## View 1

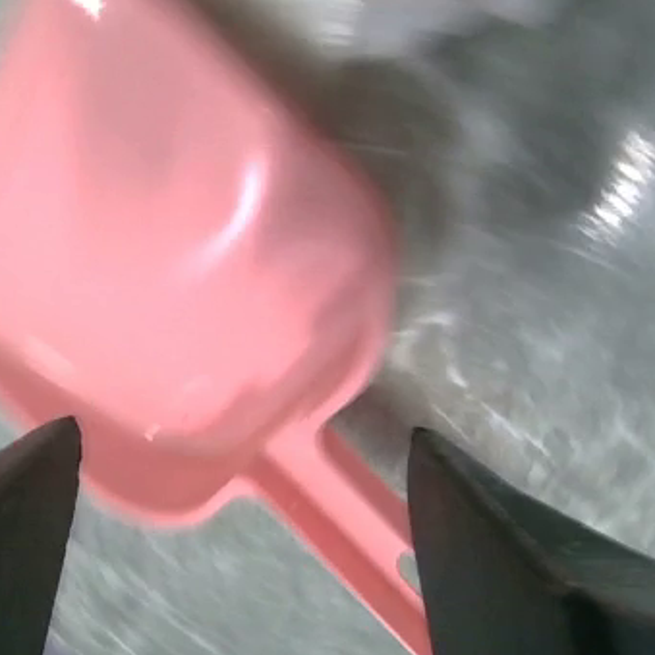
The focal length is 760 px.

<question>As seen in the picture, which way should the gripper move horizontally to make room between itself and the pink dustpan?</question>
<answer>right</answer>
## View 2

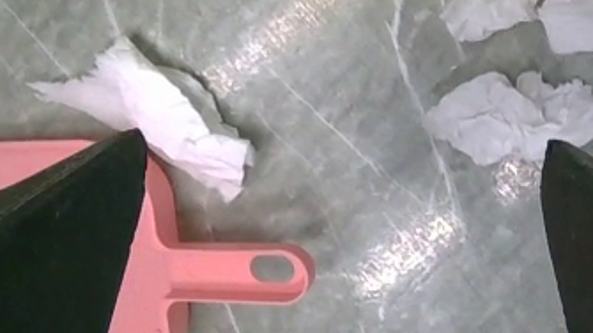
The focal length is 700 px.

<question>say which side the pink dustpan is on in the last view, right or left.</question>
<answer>left</answer>
